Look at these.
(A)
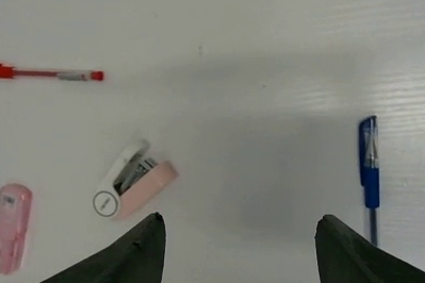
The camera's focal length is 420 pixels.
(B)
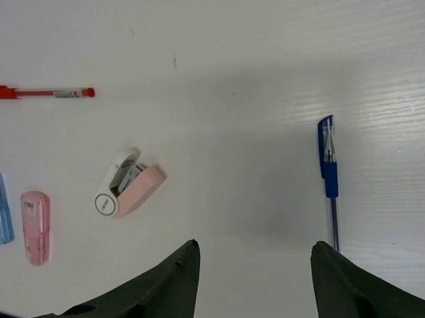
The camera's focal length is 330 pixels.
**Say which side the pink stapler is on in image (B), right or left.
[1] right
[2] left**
2

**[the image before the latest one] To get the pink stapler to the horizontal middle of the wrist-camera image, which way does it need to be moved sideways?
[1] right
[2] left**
1

